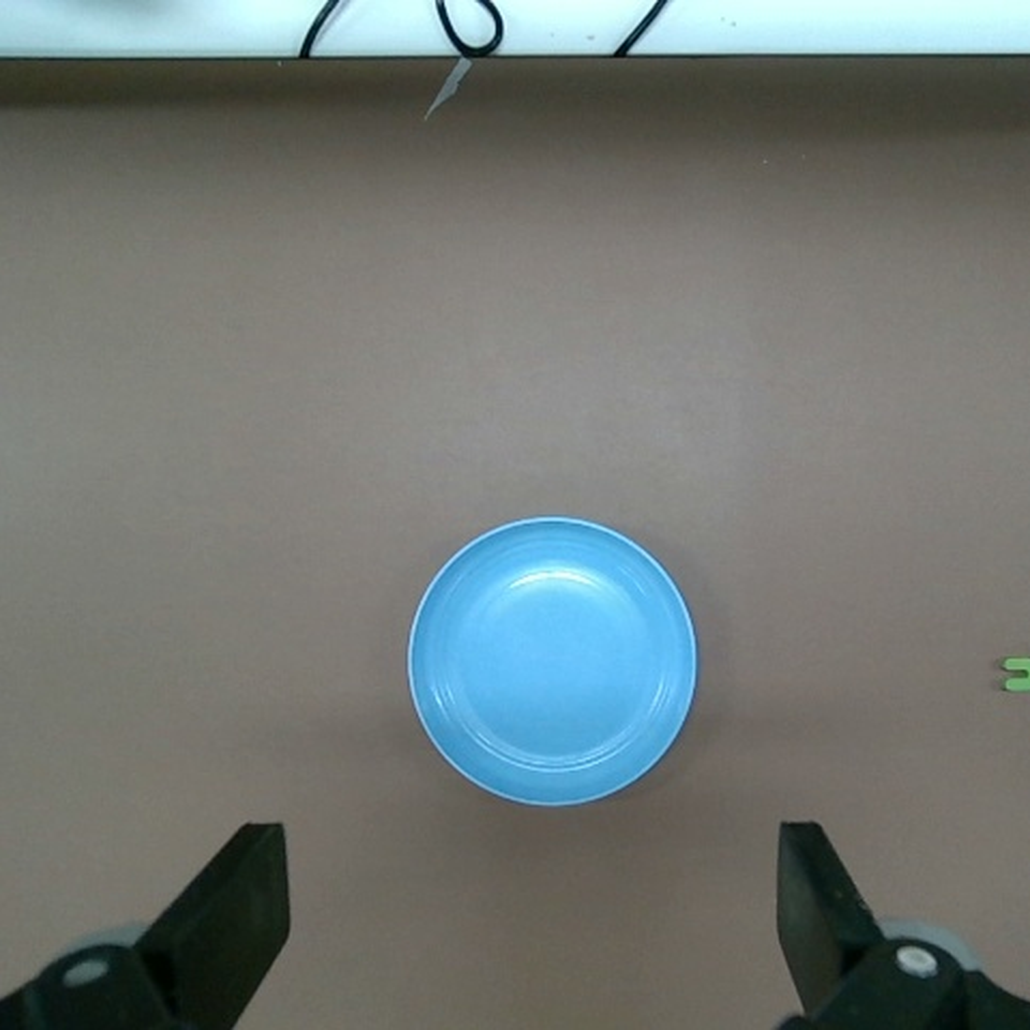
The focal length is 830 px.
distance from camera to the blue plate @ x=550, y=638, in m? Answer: 0.587 meters.
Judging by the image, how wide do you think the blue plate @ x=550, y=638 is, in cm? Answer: 19.8 centimeters.
